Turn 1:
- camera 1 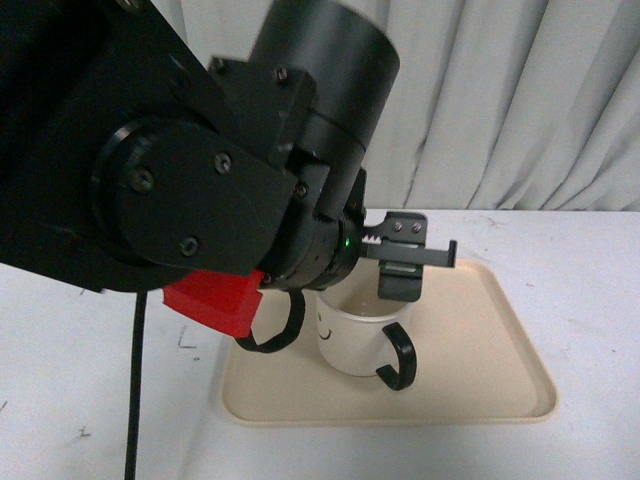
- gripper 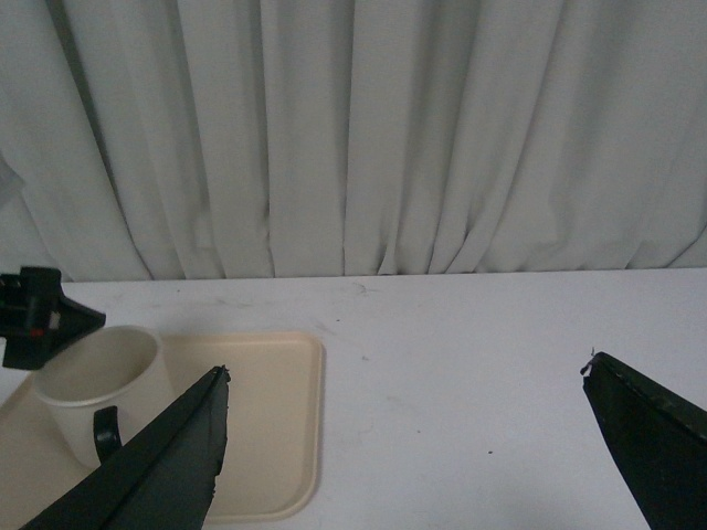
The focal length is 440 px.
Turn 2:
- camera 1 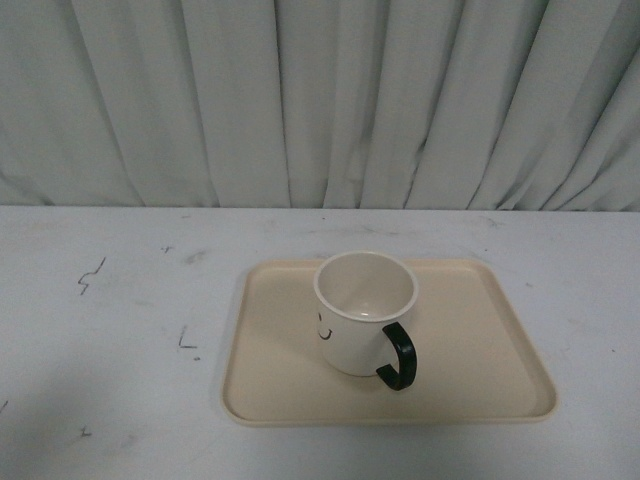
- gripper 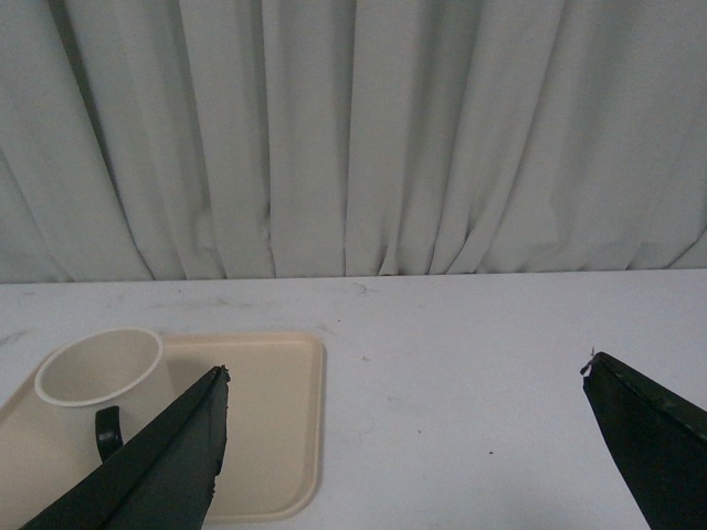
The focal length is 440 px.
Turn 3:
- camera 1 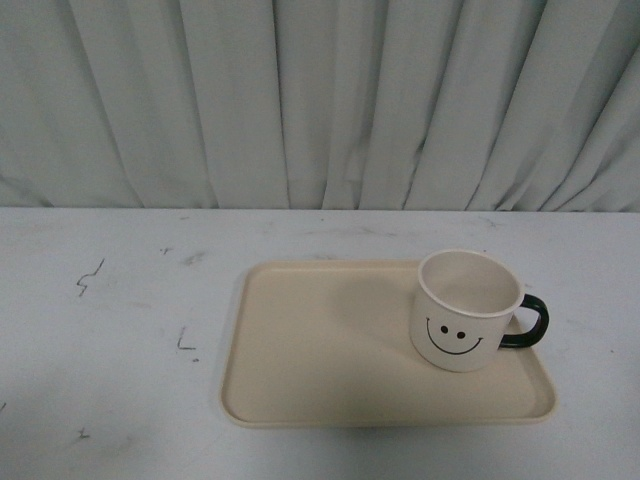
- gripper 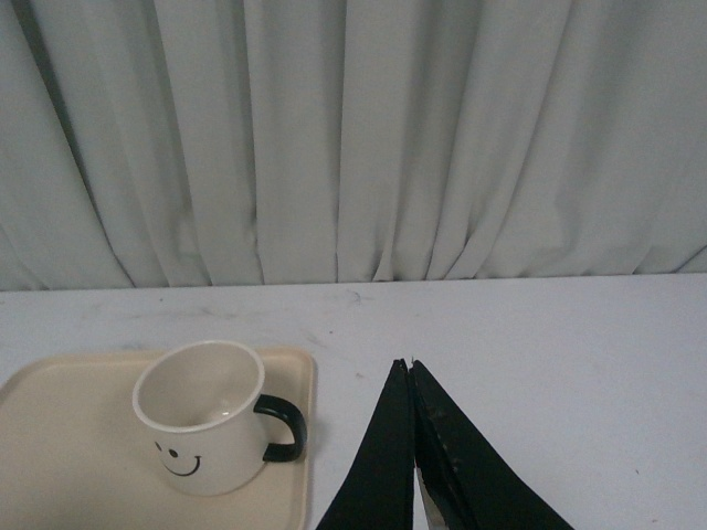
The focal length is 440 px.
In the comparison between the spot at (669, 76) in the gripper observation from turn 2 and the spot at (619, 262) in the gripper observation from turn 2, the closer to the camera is the spot at (669, 76) in the gripper observation from turn 2.
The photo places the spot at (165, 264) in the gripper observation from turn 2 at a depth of 611 mm.
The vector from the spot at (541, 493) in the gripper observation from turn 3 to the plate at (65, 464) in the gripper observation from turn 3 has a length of 390 mm.
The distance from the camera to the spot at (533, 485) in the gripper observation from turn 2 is 357 mm.
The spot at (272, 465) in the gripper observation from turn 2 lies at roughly 371 mm from the camera.
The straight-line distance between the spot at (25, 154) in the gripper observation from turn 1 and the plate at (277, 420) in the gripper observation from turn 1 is 420 mm.
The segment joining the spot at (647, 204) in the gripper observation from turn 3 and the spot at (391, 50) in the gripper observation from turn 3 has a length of 367 mm.
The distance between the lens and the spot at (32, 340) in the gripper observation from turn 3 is 503 mm.
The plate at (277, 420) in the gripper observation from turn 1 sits 412 mm from the camera.
